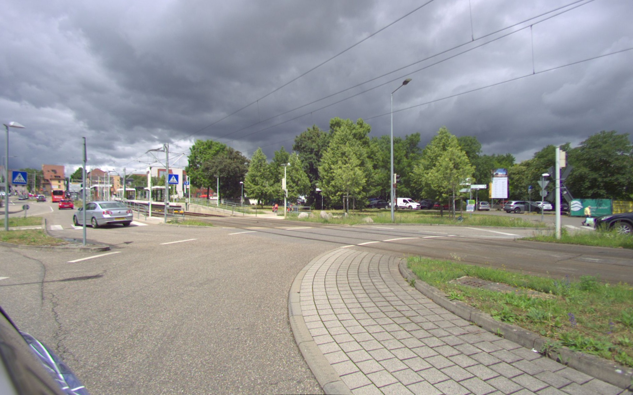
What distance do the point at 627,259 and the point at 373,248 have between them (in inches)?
235

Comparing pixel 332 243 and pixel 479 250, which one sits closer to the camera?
pixel 479 250

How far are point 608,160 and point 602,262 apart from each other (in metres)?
35.4

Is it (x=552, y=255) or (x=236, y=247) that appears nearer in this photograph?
(x=552, y=255)

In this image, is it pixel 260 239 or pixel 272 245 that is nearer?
pixel 272 245

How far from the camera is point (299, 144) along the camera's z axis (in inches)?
1838

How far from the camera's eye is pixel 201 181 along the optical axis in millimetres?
62720

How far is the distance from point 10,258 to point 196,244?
4.95m

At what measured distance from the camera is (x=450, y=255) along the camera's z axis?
8.39 metres

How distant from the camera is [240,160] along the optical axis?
184 ft

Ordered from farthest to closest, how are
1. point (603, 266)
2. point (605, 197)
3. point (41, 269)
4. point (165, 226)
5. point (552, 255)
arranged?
point (605, 197), point (165, 226), point (552, 255), point (41, 269), point (603, 266)

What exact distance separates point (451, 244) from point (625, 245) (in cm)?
494

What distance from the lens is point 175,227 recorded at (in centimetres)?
1794

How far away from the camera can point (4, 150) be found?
14876mm

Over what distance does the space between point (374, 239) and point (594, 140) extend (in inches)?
1477

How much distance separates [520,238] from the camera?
13.7 metres

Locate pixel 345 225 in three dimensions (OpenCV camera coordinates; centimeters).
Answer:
(203, 171, 1965)

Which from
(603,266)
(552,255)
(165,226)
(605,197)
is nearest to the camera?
(603,266)

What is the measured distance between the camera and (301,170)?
42262 millimetres

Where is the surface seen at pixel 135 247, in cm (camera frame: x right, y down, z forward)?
(-572, 161, 1066)

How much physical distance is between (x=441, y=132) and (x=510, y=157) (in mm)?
49132

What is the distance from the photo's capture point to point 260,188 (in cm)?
4737

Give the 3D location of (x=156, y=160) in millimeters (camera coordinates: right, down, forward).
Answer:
(-17899, -4006, 38045)
